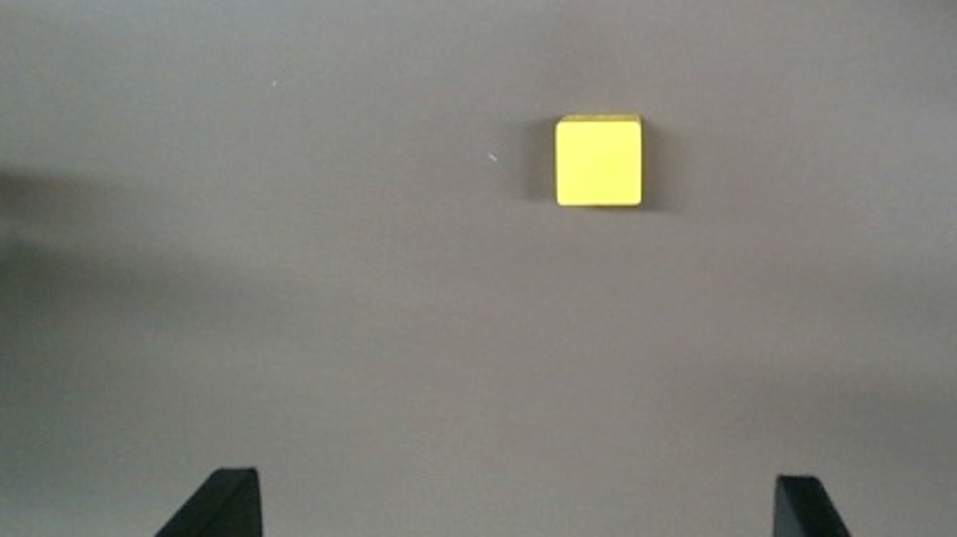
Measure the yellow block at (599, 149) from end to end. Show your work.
True size ≈ 5.2 cm
Edges: (599, 116), (599, 204)
Size in pixels = 204 − 116 = 88 px
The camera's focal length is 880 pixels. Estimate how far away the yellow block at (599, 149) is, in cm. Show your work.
Depth = focal length × true size / size in pixels = 880 × 5.2 / 88 = 52.0 cm
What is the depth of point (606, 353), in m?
0.582
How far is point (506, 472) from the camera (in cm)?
59.9
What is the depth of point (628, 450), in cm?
59.2
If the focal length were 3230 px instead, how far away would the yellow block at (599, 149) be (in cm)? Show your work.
Depth = focal length × true size / size in pixels = 3230 × 5.2 / 88 = 190.9 cm
